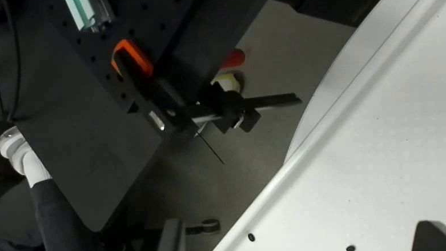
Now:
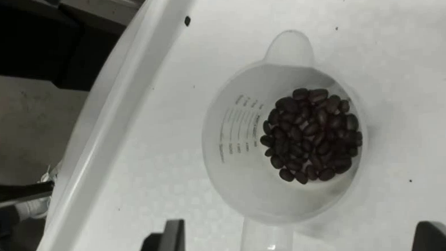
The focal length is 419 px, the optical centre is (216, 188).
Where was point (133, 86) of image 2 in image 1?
[429, 9]
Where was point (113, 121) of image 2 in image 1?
[402, 39]
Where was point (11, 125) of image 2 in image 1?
hidden
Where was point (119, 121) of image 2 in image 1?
[405, 39]
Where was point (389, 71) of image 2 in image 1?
out of view
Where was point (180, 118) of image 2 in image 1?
out of view
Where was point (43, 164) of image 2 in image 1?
hidden
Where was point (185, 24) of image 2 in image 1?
out of view
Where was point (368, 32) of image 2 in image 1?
out of view
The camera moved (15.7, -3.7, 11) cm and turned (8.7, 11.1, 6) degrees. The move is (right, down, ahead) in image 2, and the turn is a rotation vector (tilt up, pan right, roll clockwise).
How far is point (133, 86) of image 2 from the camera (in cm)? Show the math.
In image 1: (429, 9)
Lens distortion: small
With the camera's turn undone = (429, 9) rotated by (-8.7, -11.1, -6) degrees = (313, 75)
Shift in x = 313 - 133 = 180 px
Pixels from centre = 313 - 216 = 97 px
Depth = (focal length × move right - pixels from centre × move ahead) / shift = (419 × 15.7 - 97 × 11) / 180 = (6578.3 - 1067) / 180 = 5511.3 / 180 = 30.6 cm
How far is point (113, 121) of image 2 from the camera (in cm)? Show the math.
In image 1: (402, 39)
Lens distortion: small
With the camera's turn undone = (402, 39) rotated by (-8.7, -11.1, -6) degrees = (295, 101)
Shift in x = 295 - 113 = 182 px
Pixels from centre = 295 - 216 = 79 px
Depth = (focal length × move right - pixels from centre × move ahead) / shift = (419 × 15.7 - 79 × 11) / 182 = (6578.3 - 869) / 182 = 5709.3 / 182 = 31.4 cm
